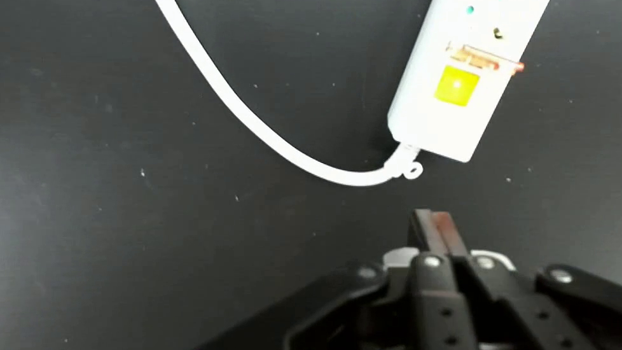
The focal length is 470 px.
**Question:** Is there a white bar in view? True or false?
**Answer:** True

